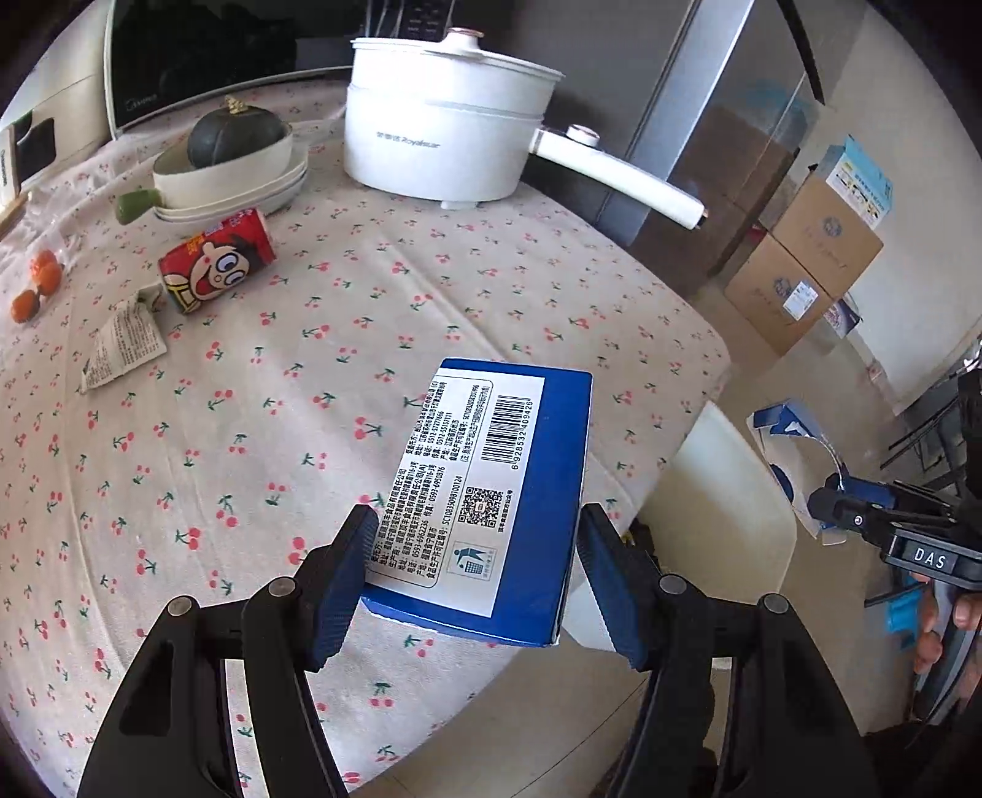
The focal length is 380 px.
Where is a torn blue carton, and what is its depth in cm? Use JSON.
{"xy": [475, 541], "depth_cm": 9.9}
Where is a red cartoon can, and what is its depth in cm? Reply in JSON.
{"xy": [209, 264], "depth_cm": 19.1}
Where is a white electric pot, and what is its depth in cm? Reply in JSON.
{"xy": [441, 120], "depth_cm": 26.4}
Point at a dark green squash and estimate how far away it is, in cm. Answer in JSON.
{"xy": [243, 131], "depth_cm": 21.7}
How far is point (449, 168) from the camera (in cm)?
31.0
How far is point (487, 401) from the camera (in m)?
0.129
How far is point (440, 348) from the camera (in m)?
0.239
